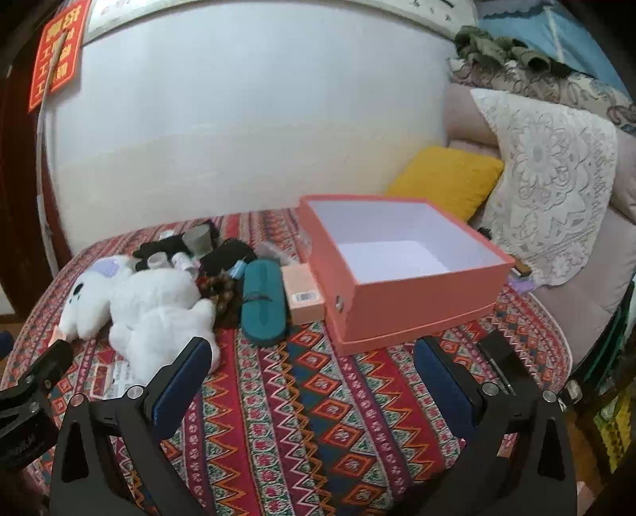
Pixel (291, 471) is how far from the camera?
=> 199 millimeters
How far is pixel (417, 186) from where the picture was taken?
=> 834 millimeters
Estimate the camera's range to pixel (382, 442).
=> 228 millimeters
